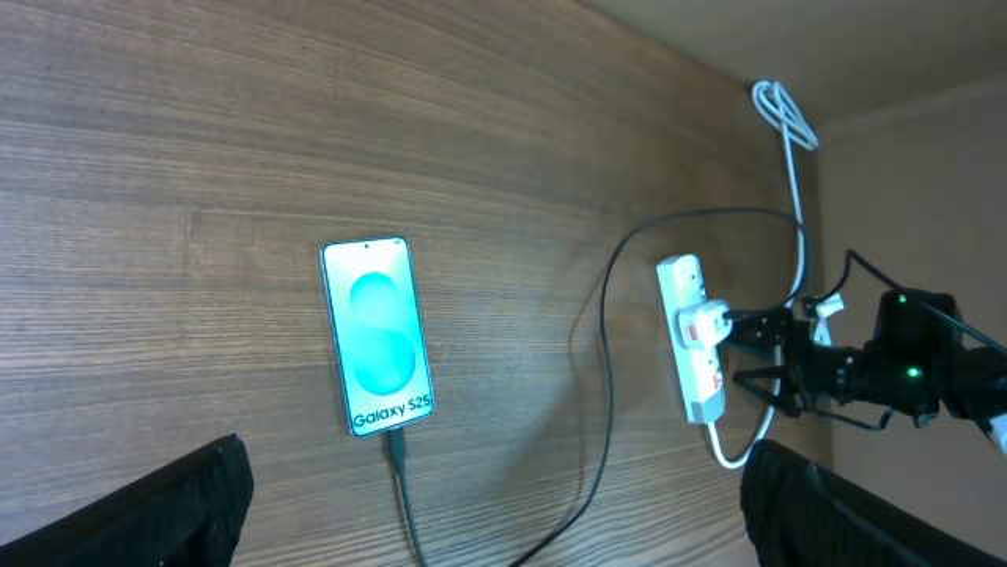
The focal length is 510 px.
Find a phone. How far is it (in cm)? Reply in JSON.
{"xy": [372, 298], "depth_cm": 38.5}
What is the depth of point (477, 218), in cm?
45.5
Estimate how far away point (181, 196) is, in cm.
32.2
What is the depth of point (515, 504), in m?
0.46
